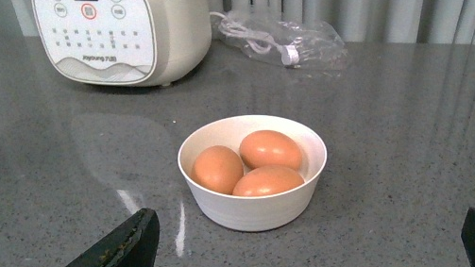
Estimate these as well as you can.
Set the gripper width for the white bowl: how wide is it? No need to be exact. Write numbers in words.
Eleven centimetres
Tell me how long the egg at <270, 179> is, end to end. No need to be exact. Write numbers in words.
Five centimetres
What's the distance to the white bowl from the camera position? No need to be exact. Write numbers in words.
Twenty-seven centimetres
